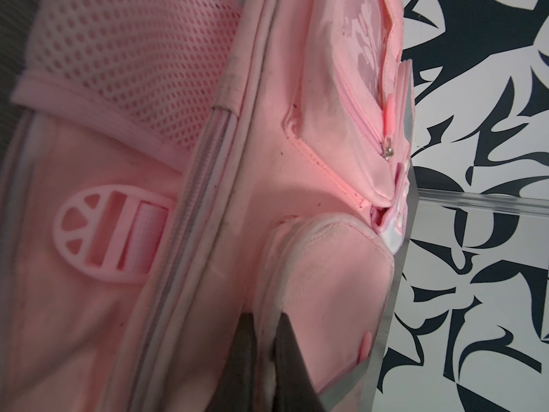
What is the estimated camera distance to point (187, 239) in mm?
72

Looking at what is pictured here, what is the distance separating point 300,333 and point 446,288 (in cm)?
77.8

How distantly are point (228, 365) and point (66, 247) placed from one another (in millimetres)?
58

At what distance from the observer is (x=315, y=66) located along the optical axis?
97 millimetres

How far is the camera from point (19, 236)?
0.061 m

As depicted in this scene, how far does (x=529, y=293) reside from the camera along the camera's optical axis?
62.9cm

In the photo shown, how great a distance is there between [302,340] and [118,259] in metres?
0.100

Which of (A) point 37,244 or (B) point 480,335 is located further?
(B) point 480,335

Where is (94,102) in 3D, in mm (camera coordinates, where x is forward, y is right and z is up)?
(64, -54, 29)

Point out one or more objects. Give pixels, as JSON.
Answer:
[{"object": "open pink mesh side pocket", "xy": [137, 71]}]

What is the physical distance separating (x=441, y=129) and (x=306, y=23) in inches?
24.43

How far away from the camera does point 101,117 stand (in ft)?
0.216

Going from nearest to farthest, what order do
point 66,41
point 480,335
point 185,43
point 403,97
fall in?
1. point 66,41
2. point 185,43
3. point 403,97
4. point 480,335

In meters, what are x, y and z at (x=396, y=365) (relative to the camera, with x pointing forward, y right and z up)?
(0.707, 0.348, -0.430)

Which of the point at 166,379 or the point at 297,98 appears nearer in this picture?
the point at 166,379

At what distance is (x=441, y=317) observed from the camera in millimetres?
696

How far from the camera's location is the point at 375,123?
16.5 centimetres

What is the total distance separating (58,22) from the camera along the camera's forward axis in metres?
0.056
